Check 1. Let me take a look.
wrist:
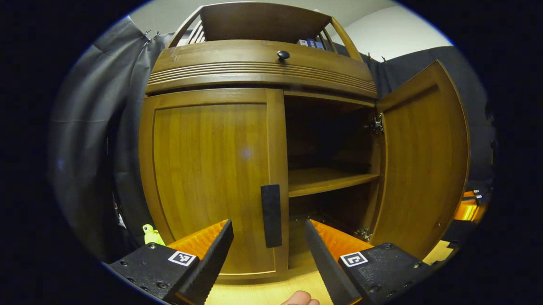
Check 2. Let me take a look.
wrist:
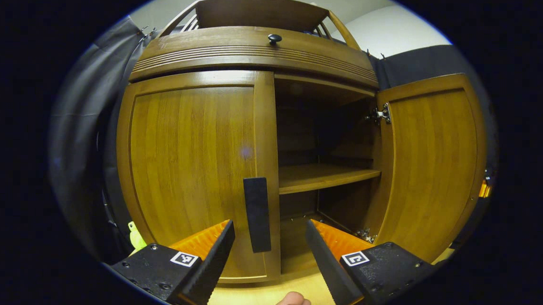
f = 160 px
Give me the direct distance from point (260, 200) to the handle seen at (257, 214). 2.6 cm.
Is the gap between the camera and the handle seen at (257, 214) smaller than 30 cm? Yes.
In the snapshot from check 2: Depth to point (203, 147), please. 19.1 cm.
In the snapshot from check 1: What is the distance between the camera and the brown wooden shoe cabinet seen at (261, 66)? 24.6 cm.
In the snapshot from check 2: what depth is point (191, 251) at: 7.5 cm.
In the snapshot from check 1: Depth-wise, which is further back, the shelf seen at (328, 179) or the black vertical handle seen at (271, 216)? The shelf.
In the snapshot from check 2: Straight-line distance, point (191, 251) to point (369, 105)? 44.5 cm.
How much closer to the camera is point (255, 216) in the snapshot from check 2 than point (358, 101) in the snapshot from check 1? 11.4 cm.
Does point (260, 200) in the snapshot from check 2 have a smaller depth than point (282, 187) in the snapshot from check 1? Yes.
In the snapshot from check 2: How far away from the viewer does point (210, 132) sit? 19.3 cm.
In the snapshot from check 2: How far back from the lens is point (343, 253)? 7.5 cm.
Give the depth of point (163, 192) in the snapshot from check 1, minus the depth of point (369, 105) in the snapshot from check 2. -10.8 cm.
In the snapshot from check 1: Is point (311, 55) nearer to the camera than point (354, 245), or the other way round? Point (354, 245).
